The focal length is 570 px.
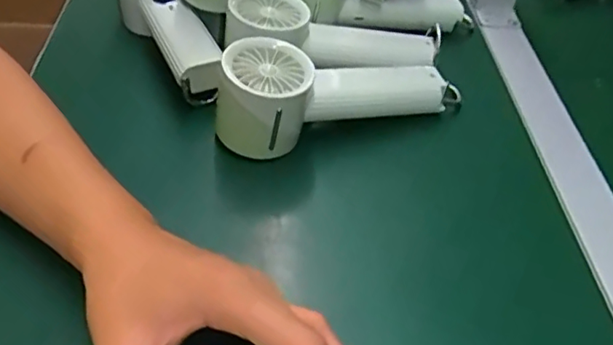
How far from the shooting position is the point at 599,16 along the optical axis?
47.5 cm

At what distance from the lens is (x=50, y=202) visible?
1.027 ft

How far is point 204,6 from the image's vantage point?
45.7cm

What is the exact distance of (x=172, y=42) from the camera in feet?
1.44

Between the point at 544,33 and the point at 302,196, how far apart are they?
37.4 cm

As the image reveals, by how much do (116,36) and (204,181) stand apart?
20.5 centimetres

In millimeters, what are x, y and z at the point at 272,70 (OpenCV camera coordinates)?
(-23, -70, 388)

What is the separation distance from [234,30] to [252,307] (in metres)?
0.26

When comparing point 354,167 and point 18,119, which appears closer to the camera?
point 18,119

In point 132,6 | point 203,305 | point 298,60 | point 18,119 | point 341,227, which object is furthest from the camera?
point 132,6

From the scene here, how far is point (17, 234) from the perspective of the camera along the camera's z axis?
1.137ft

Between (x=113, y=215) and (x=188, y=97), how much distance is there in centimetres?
15.8

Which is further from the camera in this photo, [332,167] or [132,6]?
[132,6]

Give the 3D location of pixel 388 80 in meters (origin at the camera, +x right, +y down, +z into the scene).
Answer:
(0.063, -0.071, 0.435)

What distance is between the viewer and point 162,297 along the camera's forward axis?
0.820 feet

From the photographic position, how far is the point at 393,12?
1.665 ft

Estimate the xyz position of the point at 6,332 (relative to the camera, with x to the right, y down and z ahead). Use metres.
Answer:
(-0.161, 0.086, 0.303)

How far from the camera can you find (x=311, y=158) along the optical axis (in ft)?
1.39

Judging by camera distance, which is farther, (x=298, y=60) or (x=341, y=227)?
(x=341, y=227)

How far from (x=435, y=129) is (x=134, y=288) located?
0.910 feet

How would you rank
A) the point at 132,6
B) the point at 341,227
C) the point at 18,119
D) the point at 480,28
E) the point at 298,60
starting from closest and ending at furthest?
the point at 18,119, the point at 298,60, the point at 341,227, the point at 132,6, the point at 480,28

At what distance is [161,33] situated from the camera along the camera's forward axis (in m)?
0.45
